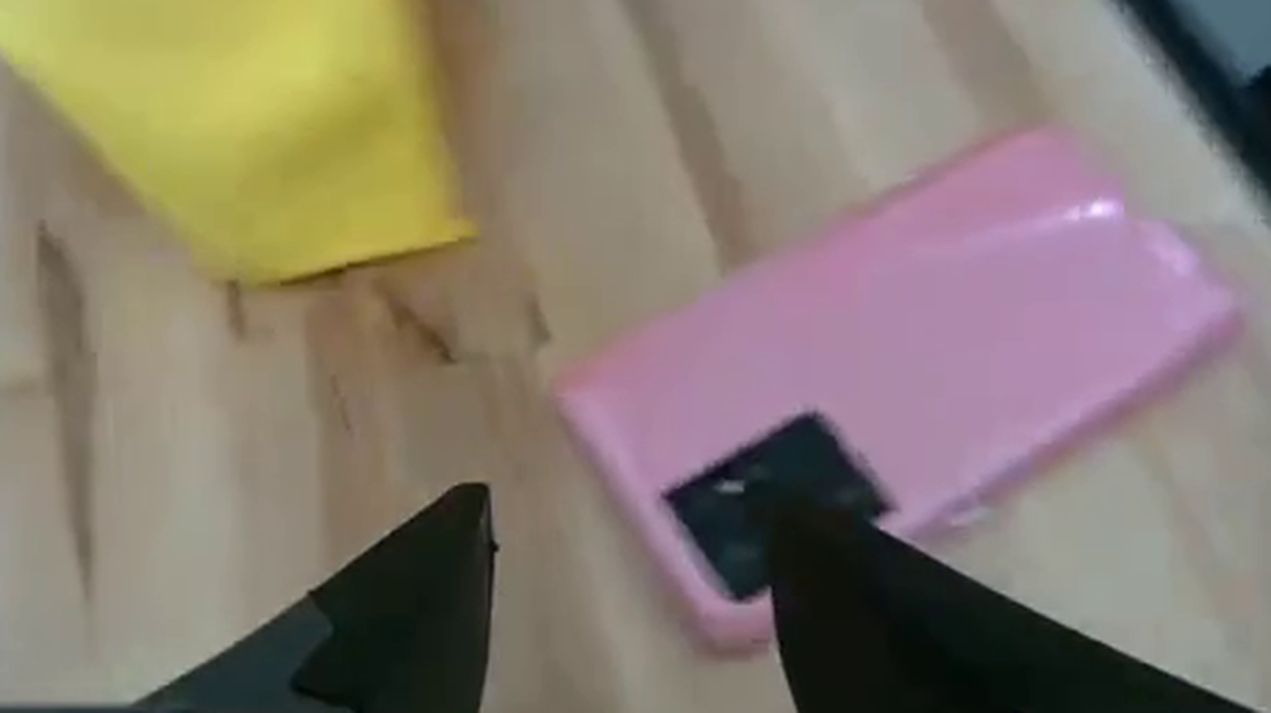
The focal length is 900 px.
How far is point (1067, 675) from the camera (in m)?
0.06
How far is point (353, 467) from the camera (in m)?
0.19
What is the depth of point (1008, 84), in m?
0.24
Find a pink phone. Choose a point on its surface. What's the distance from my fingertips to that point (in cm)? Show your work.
Where the fingertips would meet: at (637, 529), depth ~ 11.0 cm
Pink phone: at (925, 345), depth ~ 20.5 cm
Ahead = object depth - fingertip depth = 20.5 - 11.0 = 9.5 cm
Right of the fingertips ~ 7.5 cm
Down from the fingertips ~ -2.5 cm
Distance = sqrt(ahead**2 + right**2 + down**2) = sqrt(9.5**2 + 7.5**2 + (-2.5)**2) = 12.4 cm
